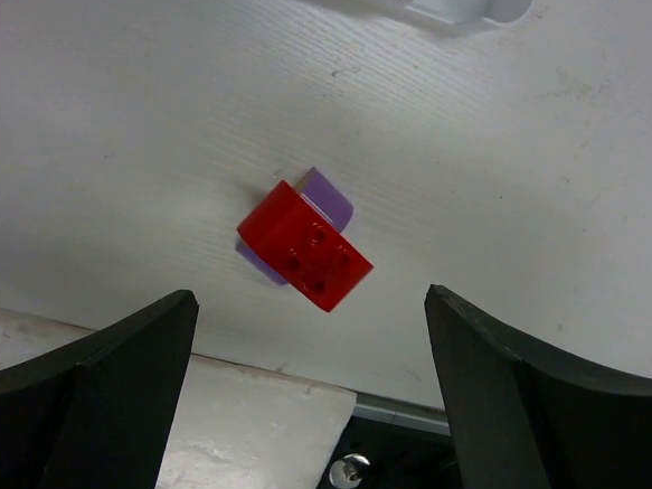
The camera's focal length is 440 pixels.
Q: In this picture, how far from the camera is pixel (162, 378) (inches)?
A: Approximately 4.7 inches
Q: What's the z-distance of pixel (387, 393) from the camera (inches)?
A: Approximately 11.9 inches
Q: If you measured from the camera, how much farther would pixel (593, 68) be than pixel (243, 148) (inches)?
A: Approximately 1.4 inches
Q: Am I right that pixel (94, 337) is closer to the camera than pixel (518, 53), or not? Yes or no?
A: Yes
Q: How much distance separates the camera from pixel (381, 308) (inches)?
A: Approximately 11.0 inches
